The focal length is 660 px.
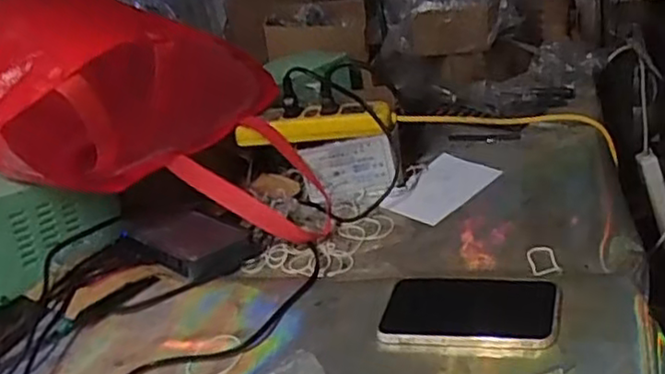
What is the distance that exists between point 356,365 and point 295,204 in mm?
251

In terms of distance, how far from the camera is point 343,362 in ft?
1.738

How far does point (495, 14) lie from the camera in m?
0.902

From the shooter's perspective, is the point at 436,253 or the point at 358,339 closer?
the point at 358,339

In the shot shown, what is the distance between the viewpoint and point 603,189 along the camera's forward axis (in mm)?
701

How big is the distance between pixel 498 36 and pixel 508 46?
0.024 metres

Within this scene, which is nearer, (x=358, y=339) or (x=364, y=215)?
(x=358, y=339)

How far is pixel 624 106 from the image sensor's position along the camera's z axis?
133.8 centimetres

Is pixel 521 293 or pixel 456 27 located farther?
pixel 456 27

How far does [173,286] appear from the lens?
698 mm

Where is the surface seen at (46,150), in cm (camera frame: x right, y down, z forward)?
(-22.4, -3.0, 61.2)

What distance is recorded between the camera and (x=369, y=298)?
1.954ft

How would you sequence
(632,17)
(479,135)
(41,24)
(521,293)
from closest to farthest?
(521,293), (41,24), (479,135), (632,17)

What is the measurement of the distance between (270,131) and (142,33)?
16.2 cm

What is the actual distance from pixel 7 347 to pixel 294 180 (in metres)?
0.310

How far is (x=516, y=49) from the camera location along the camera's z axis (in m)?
0.941

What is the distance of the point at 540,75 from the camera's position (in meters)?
0.917

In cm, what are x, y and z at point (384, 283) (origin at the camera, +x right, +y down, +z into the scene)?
(5.0, 8.8, 61.0)

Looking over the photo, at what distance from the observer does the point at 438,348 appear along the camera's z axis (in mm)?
528

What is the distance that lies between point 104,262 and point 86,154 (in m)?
0.114

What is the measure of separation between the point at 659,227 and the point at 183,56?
79.0 cm

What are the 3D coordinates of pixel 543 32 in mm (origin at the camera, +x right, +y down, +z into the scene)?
(377, -278, 1136)

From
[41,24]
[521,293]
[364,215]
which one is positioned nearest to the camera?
[521,293]
